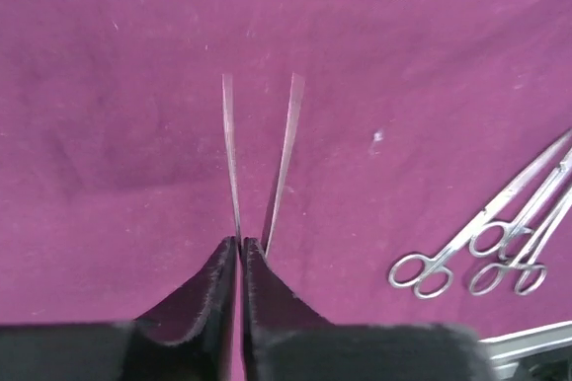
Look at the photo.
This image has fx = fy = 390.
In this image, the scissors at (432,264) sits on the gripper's right.
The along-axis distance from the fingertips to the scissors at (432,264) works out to 4.2cm.
